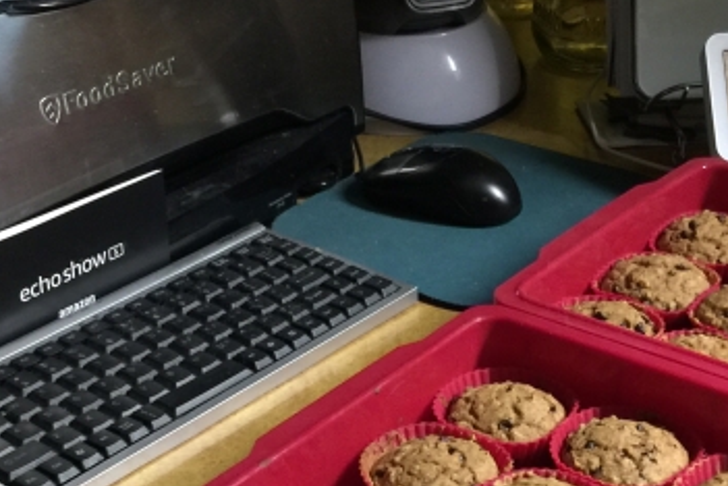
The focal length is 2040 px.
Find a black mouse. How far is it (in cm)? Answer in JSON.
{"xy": [442, 185], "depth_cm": 114.0}
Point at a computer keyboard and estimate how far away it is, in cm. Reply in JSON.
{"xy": [142, 368], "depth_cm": 98.1}
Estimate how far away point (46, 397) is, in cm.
95.6
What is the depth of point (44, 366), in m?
0.976
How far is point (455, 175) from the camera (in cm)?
113.7
